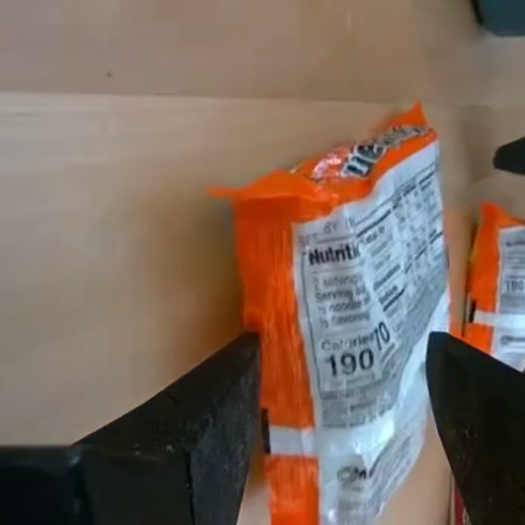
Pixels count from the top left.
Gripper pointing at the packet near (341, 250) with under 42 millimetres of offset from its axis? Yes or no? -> yes
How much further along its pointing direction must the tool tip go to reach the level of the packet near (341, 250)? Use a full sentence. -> Projected onto the approach axis, the distance from the fingertips to the packet near (341, 250) comes to 1.4 centimetres.
